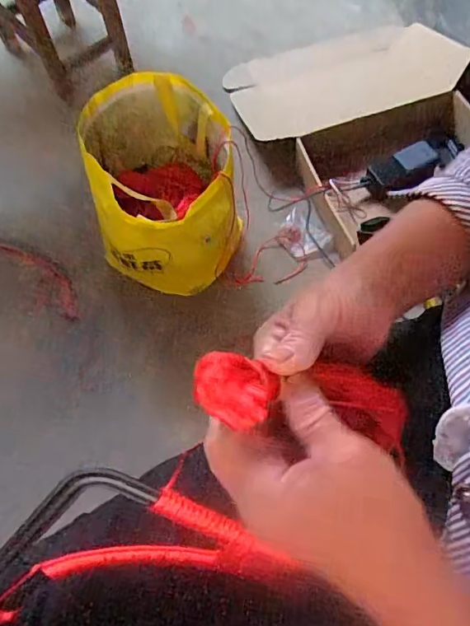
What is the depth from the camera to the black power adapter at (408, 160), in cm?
87.5
